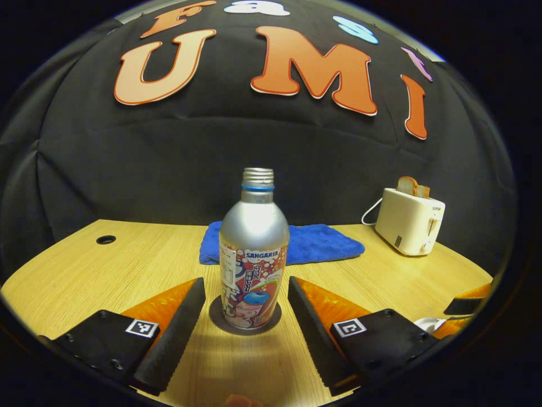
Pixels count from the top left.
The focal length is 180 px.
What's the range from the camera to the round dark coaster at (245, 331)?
6.4 inches.

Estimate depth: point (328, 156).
18.0 inches.

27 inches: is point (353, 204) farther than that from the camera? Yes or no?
No.

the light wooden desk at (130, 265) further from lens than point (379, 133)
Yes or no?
No.

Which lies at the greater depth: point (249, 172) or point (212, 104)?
Point (212, 104).

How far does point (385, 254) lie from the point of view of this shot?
14.9 inches.

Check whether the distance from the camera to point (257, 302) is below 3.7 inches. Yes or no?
No.

